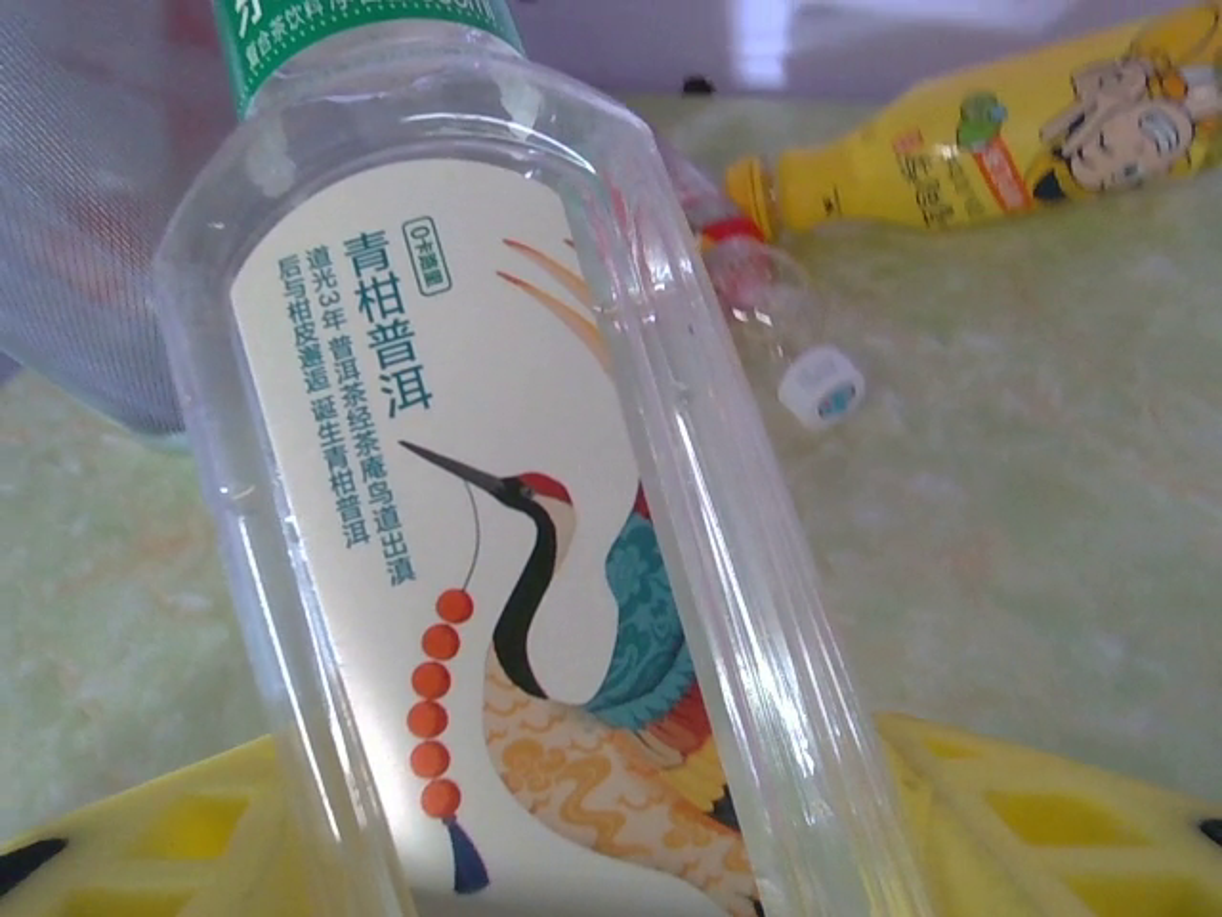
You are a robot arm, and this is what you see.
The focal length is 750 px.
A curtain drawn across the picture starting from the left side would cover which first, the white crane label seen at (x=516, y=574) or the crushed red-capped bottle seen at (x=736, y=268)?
the white crane label
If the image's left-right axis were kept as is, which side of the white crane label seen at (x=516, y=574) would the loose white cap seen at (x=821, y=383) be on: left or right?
right
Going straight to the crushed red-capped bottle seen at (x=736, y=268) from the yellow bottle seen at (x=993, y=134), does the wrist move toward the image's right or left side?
left
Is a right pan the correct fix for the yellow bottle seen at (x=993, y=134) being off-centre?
yes
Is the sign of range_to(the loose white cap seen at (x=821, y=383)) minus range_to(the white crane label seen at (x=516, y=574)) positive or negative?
positive
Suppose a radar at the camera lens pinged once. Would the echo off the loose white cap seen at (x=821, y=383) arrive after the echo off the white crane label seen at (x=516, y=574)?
yes
